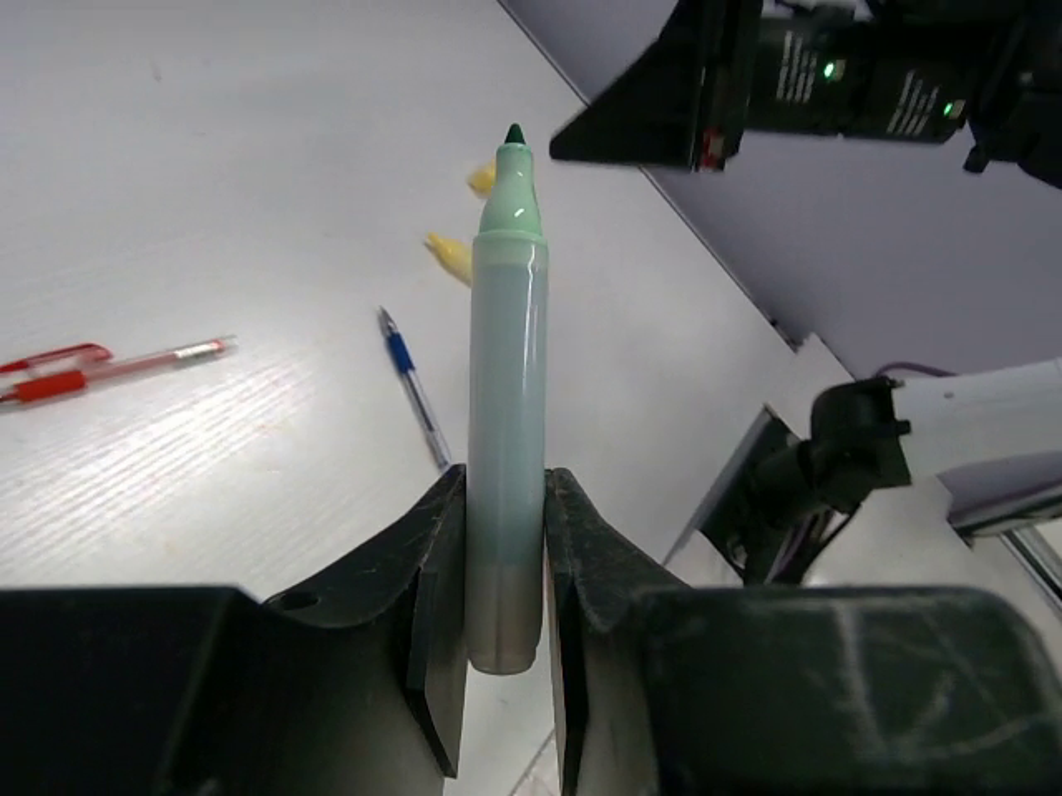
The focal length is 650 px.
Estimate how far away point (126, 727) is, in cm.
3.0
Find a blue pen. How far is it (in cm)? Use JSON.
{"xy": [400, 355], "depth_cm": 44.8}
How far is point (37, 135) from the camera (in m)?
0.384
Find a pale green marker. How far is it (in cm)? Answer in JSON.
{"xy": [510, 256], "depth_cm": 11.7}
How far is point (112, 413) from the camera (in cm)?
33.7
